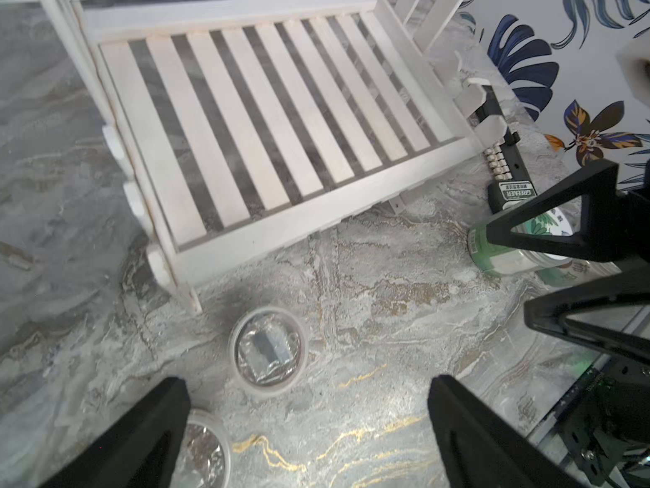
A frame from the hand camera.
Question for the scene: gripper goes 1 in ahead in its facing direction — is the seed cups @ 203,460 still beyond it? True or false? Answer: True.
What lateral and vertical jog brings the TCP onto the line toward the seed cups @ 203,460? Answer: 3.1 in left, 5.7 in down.
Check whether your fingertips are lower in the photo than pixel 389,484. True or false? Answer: False.
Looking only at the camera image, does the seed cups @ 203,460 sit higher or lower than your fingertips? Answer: Lower.
